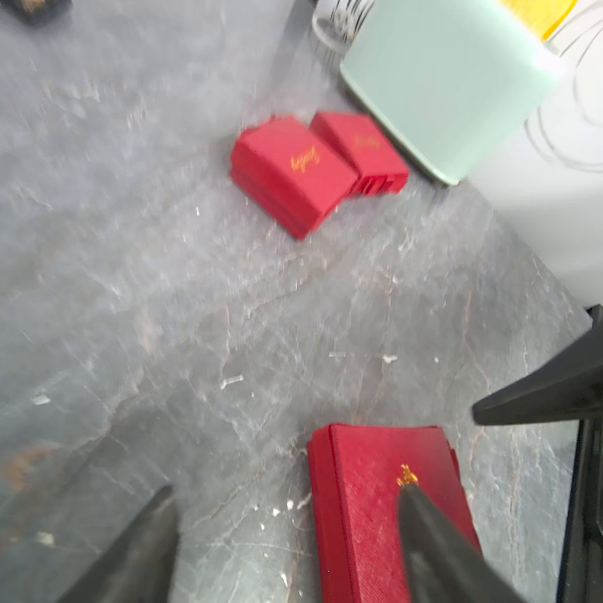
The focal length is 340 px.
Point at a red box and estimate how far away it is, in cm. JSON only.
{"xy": [352, 134], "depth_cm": 34.4}
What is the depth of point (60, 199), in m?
0.20
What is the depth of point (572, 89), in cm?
46.9
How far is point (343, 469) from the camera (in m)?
0.17
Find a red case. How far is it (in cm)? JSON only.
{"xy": [356, 457], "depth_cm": 17.3}
